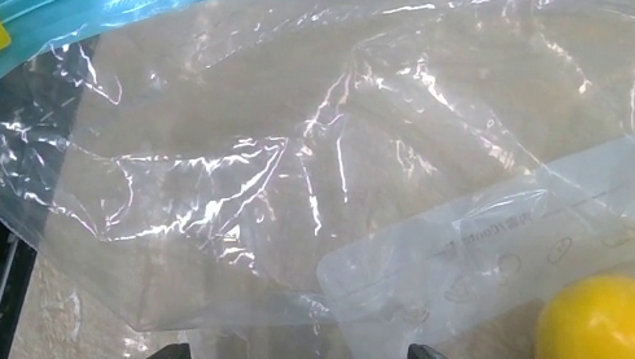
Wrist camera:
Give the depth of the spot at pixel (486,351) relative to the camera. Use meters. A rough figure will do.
About 0.17 m.
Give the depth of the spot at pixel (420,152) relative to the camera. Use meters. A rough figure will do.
About 0.18 m.
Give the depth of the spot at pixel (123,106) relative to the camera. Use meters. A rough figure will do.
About 0.18 m.
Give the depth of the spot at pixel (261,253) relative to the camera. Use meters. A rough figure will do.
About 0.18 m.
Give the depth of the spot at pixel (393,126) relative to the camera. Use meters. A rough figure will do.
About 0.18 m.
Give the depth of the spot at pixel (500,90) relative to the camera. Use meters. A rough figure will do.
About 0.18 m.
